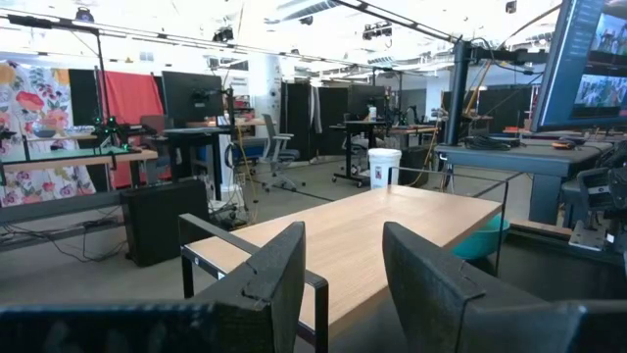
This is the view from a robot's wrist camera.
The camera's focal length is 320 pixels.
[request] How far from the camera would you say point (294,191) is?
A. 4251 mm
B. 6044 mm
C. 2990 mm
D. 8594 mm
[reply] A.
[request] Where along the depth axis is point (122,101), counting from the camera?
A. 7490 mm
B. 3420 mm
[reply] B.
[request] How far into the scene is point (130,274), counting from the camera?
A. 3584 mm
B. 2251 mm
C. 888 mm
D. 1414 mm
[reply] B.
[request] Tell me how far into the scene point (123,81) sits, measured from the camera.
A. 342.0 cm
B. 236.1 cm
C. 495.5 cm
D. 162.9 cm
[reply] A.
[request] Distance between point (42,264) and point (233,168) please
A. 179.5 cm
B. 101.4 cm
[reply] A.
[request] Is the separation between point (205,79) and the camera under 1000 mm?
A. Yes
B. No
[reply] B.
